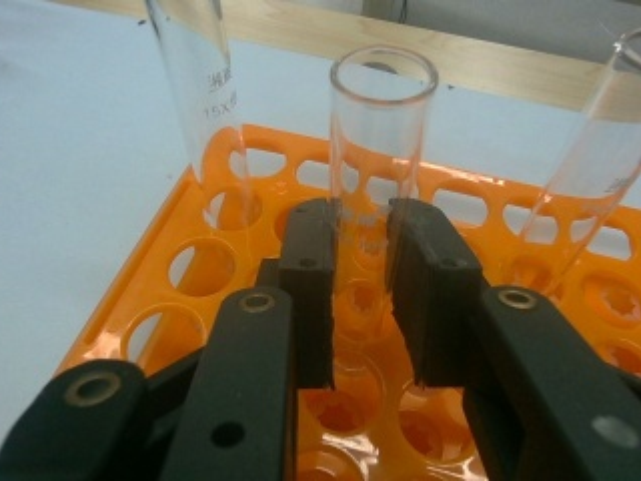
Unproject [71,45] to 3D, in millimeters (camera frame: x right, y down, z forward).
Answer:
(-151, -118, 265)

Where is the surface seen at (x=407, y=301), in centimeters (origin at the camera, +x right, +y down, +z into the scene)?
(1.7, 1.2, 8.6)

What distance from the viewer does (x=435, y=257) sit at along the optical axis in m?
0.078

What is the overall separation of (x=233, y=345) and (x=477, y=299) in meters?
0.042

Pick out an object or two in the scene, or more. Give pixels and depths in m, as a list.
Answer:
- orange rack (207, 215): 0.131 m

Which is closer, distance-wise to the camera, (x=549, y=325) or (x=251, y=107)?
(x=549, y=325)

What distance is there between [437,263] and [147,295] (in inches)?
3.01

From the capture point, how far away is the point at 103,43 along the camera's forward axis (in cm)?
26.8

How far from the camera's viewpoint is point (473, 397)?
0.076m

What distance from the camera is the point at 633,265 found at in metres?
0.126

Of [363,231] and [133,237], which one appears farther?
[133,237]

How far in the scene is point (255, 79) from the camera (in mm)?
252

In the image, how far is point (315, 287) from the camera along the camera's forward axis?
77mm

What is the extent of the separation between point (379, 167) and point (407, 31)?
0.304 m

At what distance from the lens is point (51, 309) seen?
6.40 inches

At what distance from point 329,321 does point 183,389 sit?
0.027 meters

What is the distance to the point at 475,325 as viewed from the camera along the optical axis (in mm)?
75

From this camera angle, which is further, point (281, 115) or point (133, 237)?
point (281, 115)
